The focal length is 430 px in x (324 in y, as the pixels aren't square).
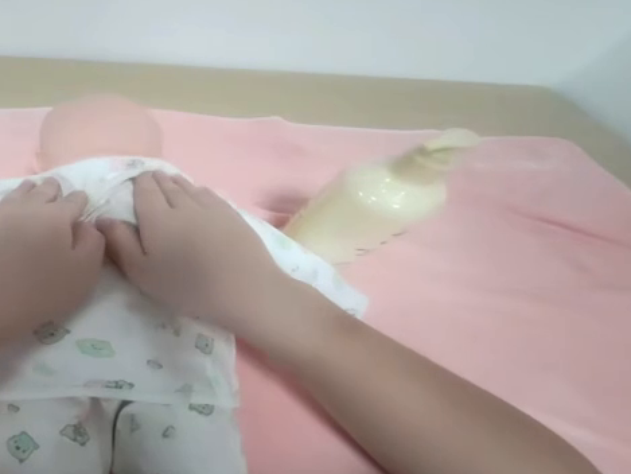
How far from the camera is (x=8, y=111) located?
0.379m

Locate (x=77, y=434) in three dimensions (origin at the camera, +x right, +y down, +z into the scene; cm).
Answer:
(-12.1, 14.7, 20.3)

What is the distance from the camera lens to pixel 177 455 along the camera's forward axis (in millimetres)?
223

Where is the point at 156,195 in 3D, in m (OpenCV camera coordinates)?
(-0.097, -0.039, 0.274)

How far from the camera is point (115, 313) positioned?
22.7 cm

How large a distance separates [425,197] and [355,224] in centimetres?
4.7

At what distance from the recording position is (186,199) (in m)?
0.283

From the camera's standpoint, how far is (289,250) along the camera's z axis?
0.361 m

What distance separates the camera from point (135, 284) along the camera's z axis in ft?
0.777

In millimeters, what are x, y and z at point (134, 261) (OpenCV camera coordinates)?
(-97, 17, 232)

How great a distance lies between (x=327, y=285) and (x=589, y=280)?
0.313 meters

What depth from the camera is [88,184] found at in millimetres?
270

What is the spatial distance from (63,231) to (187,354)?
12.6cm

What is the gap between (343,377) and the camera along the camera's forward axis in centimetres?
26.1

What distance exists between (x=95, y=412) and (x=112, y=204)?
0.175 m

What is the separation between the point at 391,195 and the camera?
35.3cm
